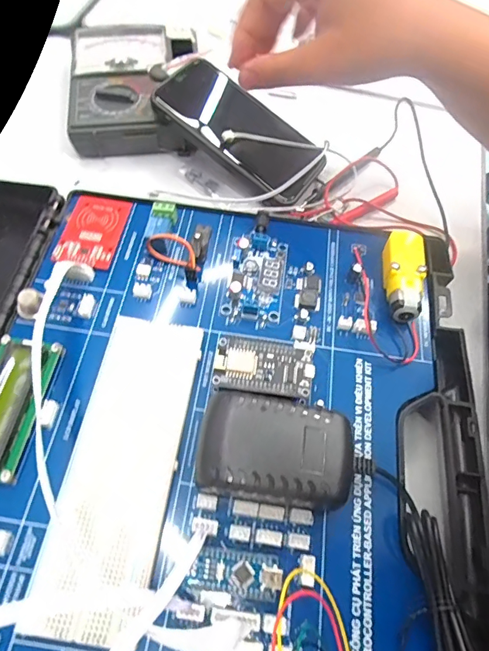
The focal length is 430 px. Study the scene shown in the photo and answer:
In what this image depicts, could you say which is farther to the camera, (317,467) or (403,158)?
(403,158)

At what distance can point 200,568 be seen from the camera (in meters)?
0.206

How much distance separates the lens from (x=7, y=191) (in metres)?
0.337

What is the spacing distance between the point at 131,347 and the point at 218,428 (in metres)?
0.082

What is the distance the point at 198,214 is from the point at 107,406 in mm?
158

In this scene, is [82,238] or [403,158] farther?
[403,158]

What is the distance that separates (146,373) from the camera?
262mm

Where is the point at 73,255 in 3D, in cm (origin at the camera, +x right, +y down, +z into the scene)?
(-11.8, -4.8, 29.7)

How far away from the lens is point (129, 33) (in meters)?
0.435

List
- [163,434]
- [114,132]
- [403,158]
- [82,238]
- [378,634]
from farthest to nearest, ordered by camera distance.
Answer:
1. [403,158]
2. [114,132]
3. [82,238]
4. [163,434]
5. [378,634]

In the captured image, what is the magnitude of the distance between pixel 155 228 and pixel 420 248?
18.2 cm

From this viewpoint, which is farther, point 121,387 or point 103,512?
point 121,387

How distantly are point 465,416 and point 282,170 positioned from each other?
25.0 centimetres

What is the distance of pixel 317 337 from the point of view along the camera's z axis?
0.283m

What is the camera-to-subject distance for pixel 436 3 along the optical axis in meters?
0.236

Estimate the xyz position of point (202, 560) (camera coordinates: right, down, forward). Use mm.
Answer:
(-20, 114, 209)

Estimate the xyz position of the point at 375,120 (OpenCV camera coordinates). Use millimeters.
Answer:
(122, -191, 402)

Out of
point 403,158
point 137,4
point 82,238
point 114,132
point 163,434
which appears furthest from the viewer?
point 137,4

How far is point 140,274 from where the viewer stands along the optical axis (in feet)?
0.969

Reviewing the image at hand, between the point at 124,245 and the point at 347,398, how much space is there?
18.5cm

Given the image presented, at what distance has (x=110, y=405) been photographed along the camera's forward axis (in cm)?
25.0

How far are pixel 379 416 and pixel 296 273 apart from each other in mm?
112

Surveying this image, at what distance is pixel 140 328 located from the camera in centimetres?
26.9
